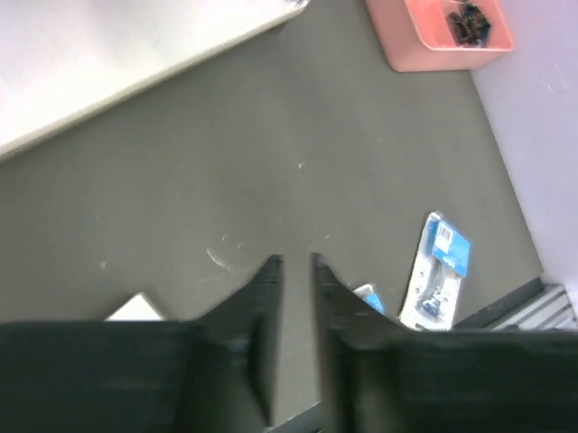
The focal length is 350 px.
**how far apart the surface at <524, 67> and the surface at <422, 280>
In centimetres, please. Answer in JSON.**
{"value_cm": 52.2}

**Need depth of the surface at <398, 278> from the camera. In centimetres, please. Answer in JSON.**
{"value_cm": 53.8}

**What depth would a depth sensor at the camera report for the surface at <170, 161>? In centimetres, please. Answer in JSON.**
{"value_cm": 41.3}

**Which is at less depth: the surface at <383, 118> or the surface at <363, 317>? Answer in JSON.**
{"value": "surface at <363, 317>"}

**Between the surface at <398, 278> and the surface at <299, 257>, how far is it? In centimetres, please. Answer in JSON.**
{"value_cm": 17.4}

